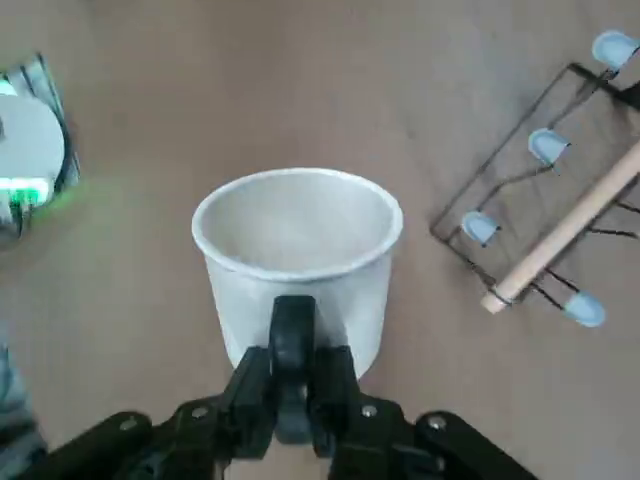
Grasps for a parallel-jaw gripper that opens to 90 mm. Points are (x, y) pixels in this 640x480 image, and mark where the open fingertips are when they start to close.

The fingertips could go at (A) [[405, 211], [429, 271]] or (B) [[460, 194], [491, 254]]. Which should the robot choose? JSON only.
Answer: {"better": "B", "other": "misses"}

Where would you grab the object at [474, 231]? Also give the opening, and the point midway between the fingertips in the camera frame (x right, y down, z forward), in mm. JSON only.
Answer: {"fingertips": [[458, 243], [490, 203]], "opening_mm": 42, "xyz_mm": [129, -17, 329]}

